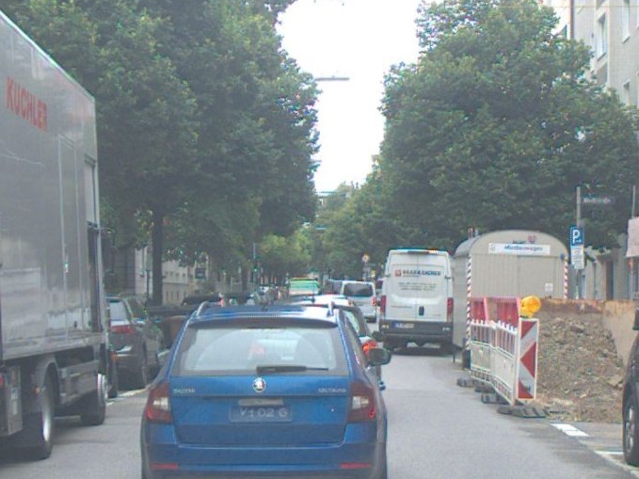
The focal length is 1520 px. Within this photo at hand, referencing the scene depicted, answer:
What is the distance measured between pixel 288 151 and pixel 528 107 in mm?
7989

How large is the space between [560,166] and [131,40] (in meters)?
20.0

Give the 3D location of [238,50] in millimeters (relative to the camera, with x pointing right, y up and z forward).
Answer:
(-1653, 3693, 31274)

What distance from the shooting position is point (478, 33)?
155ft

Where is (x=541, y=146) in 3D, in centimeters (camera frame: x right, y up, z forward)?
(655, 262, 4485)

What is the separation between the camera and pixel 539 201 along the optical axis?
1807 inches

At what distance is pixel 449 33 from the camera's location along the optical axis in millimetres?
48113

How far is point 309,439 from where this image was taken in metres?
9.87

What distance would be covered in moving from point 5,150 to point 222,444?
3989 millimetres

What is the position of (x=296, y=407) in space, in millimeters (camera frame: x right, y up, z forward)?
(-145, -1059, 9993)

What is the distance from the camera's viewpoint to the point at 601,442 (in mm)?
16705

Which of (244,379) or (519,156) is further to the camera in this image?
(519,156)

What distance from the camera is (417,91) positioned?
46.3m

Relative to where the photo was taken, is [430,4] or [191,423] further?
[430,4]

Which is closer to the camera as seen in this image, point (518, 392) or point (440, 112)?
point (518, 392)

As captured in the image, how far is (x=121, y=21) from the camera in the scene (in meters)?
29.6

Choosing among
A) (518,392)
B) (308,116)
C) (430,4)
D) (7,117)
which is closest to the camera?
(7,117)

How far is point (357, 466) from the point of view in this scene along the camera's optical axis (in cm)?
988

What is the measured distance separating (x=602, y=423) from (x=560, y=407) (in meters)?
1.65

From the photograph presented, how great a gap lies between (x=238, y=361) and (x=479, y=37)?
36.4 metres

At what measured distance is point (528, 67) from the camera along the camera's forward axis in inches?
1804

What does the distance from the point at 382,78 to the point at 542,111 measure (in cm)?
538

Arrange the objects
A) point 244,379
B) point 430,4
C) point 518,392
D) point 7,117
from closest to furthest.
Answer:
point 244,379
point 7,117
point 518,392
point 430,4
